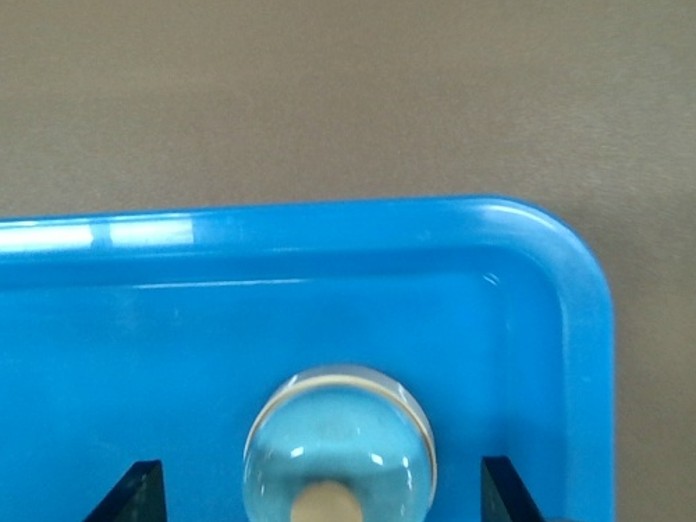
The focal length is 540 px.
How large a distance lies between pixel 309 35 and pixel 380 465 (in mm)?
139

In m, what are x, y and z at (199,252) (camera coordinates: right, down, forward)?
(-0.043, -0.002, 0.158)

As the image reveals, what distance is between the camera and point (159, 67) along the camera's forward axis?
18.8 cm

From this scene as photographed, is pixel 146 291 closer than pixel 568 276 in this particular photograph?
No

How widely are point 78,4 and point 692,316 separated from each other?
0.236 meters

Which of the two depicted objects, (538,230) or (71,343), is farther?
(71,343)

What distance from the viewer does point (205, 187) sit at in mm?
189

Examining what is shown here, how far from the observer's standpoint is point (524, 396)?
0.175 metres

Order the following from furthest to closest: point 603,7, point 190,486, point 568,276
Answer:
point 190,486 → point 603,7 → point 568,276

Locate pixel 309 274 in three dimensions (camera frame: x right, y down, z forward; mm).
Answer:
(-13, 5, 182)

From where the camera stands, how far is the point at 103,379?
0.195 metres

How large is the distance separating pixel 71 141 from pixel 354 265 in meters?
0.112

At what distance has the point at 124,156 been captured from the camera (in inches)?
7.55

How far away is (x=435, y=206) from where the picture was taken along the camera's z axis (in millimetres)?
151

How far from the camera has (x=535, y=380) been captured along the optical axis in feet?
0.550

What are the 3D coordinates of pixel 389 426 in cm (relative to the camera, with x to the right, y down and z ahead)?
(1.2, 4.8, 15.5)

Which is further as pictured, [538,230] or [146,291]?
[146,291]

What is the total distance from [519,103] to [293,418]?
124 millimetres

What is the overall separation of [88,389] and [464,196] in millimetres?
149

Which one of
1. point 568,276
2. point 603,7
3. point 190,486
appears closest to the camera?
point 568,276

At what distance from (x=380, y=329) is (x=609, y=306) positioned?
0.237ft

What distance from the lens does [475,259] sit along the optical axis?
0.539 ft

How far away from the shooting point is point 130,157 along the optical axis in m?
0.191
